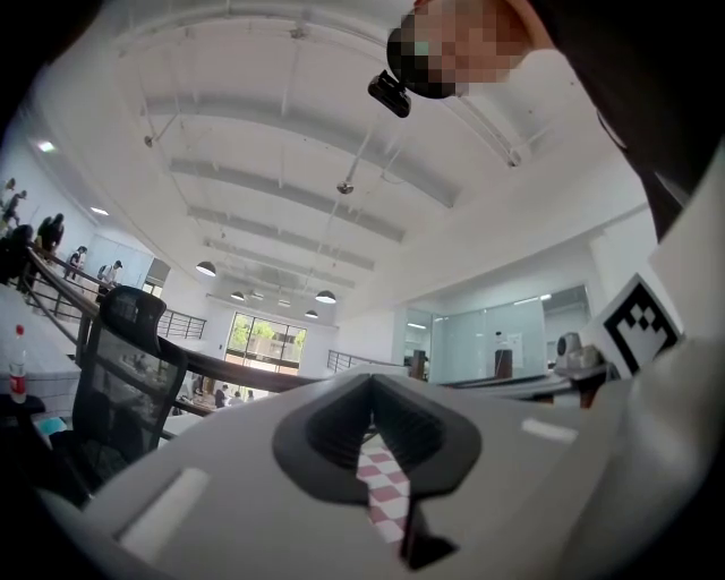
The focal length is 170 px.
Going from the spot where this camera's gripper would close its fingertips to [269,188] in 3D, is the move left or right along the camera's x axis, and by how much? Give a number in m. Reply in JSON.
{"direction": "left", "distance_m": 1.825}

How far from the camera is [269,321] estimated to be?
19.103ft

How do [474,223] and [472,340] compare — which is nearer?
[474,223]

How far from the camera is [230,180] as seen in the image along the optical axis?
237.2 cm

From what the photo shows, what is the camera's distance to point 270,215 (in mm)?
3484

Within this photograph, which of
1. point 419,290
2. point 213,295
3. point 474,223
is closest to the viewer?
point 474,223

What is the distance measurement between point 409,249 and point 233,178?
3797mm

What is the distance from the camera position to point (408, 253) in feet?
11.73

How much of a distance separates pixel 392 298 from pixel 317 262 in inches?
103.60

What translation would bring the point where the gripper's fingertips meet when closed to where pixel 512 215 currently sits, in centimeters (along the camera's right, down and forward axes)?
(175.0, -94.8, 149.5)

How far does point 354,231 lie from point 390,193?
4.337 feet

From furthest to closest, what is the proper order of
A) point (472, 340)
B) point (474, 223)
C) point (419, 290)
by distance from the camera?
1. point (472, 340)
2. point (419, 290)
3. point (474, 223)

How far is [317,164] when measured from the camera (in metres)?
2.31

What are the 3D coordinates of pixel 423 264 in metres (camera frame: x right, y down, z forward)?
(1.042, -0.468, 3.069)

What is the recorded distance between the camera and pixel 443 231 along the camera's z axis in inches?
106.61

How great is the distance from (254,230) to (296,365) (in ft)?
15.71

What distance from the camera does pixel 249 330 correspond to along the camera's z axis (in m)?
5.64

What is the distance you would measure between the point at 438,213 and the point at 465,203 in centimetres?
59.2

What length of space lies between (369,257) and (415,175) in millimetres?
2781

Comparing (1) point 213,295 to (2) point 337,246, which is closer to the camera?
(2) point 337,246

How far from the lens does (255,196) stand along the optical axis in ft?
9.50

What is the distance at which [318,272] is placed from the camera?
219.25 inches

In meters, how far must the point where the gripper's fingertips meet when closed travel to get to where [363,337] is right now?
4.88

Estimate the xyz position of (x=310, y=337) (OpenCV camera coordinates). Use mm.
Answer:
(-2084, 1771, 6104)

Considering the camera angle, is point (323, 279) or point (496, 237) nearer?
point (496, 237)

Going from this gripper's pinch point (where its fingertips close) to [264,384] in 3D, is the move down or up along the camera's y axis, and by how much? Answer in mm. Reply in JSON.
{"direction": "down", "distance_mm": 313}

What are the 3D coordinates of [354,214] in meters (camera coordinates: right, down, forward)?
(-0.261, -1.532, 3.319)
